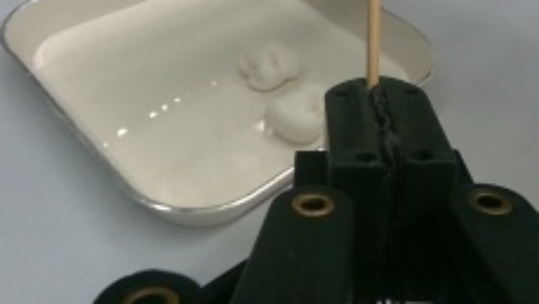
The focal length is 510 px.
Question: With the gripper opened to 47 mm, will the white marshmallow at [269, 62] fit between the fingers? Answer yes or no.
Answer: yes

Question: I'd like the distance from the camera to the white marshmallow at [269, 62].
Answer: 231 mm

